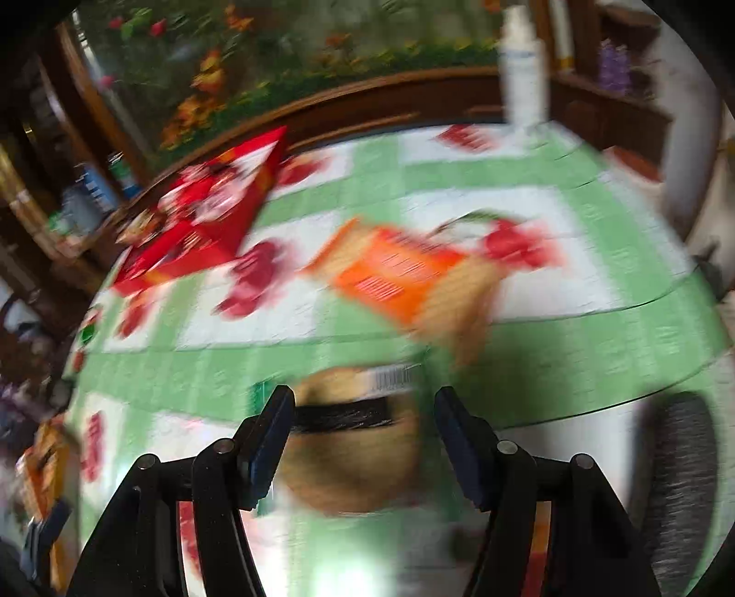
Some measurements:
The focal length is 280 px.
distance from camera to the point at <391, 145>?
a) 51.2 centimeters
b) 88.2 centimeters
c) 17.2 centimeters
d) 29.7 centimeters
d

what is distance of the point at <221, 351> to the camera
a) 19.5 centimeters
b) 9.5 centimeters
a

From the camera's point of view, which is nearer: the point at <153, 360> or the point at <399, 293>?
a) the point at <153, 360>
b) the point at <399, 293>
b

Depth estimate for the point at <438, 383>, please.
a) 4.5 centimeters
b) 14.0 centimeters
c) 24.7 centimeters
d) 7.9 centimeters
b

